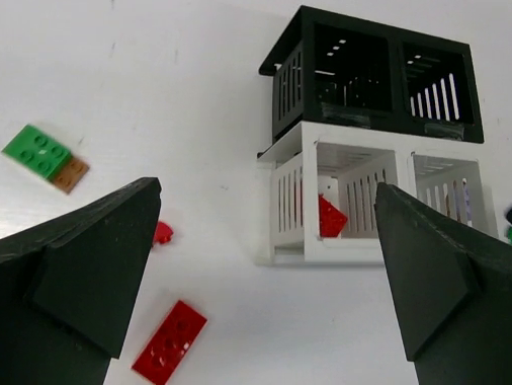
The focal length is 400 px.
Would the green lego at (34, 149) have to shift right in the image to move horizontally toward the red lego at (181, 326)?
yes
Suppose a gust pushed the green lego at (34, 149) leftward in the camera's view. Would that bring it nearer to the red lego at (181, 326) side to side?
no
